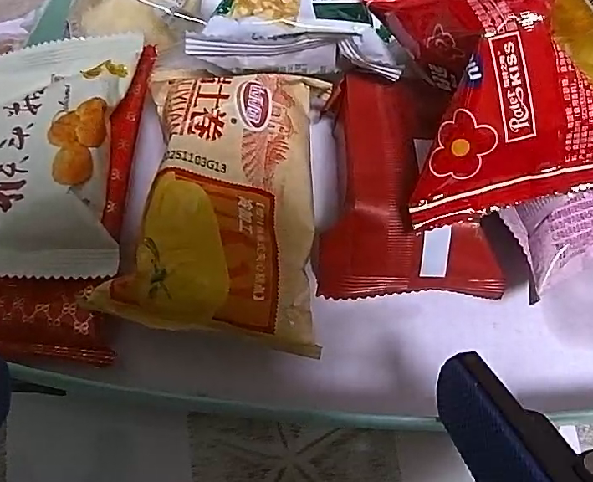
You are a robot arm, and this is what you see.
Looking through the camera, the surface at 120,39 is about 164 millimetres away.
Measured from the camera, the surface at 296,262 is 146 millimetres away.
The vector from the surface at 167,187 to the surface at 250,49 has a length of 53 millimetres.
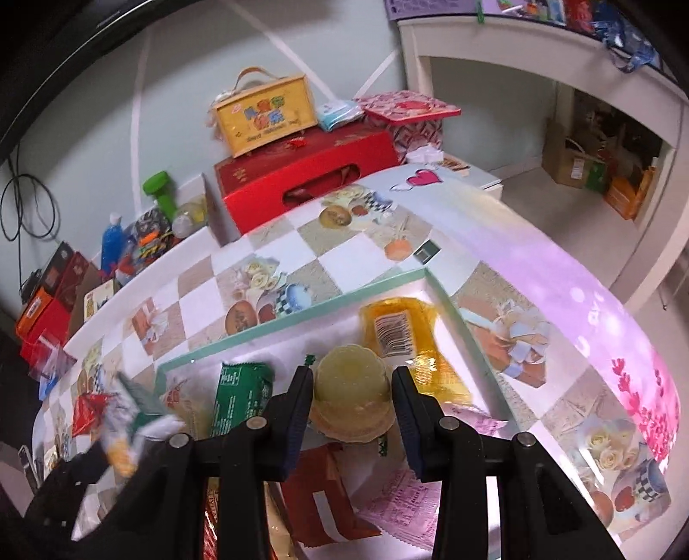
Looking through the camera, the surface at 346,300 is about 227 millimetres away.
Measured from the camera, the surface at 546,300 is 209 millimetres away.
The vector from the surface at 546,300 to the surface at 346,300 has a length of 197 millimetres.
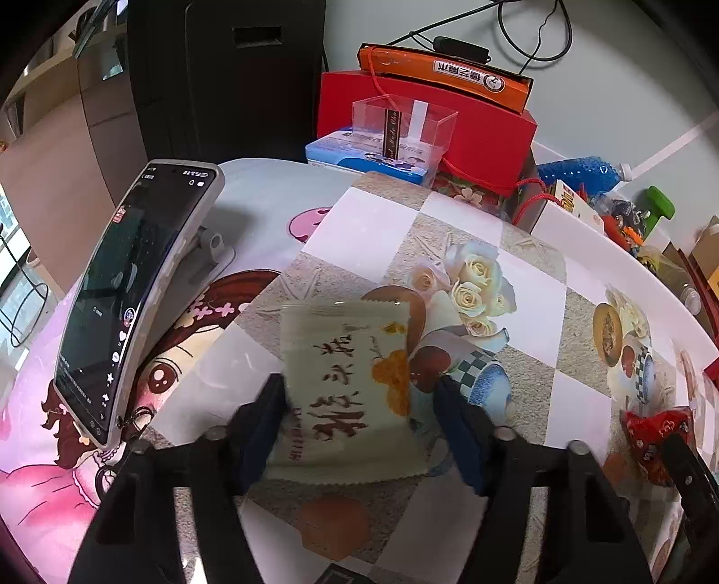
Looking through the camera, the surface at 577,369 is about 134 millimetres away.
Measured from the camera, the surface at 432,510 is 94 millimetres away.
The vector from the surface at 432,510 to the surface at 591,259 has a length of 258 millimetres.
